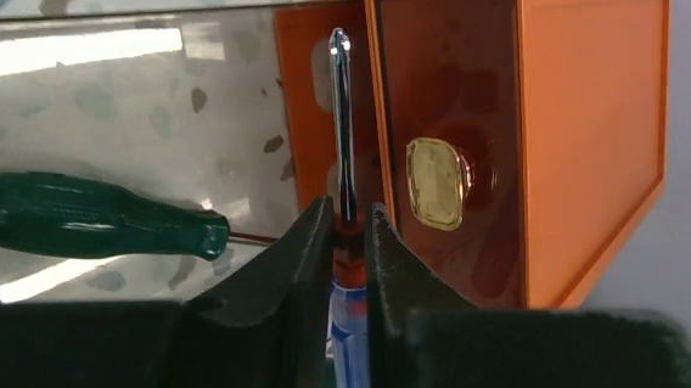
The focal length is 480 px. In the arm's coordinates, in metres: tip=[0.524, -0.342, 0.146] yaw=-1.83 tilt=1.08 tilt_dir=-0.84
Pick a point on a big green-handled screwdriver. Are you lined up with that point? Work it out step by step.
Big green-handled screwdriver: at (57, 215)
Spot straight below the gripper: (177, 174)
Offset right in the picture ≈ -0.058 m
Offset up in the picture ≈ -0.007 m
Picture right, in the arm's axes = (cos(yaw), sin(yaw)) = (cos(-1.83), sin(-1.83)) = (-0.256, -0.967)
Picture up, in the arm's axes = (-sin(yaw), cos(yaw)) = (0.967, -0.256)
Move = offset right · picture right + offset up · picture up = -0.058 · (-0.256, -0.967) + (-0.007) · (0.967, -0.256) = (0.008, 0.058) m
New position = tip + move = (0.524, -0.342) + (0.008, 0.058) = (0.532, -0.284) m
Distance to move = √(0.008² + 0.058²) = 0.059 m
Lined up (within 0.02 m)? 0.059 ≥ 0.02, so no
